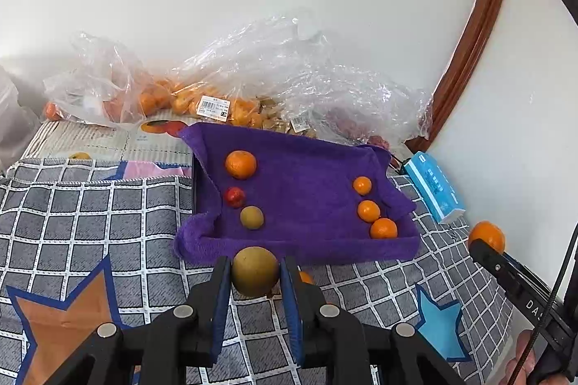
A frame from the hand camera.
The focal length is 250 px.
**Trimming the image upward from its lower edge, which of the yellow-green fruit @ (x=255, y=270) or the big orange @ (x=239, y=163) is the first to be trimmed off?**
the yellow-green fruit

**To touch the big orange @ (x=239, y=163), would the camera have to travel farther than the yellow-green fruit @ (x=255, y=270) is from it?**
yes

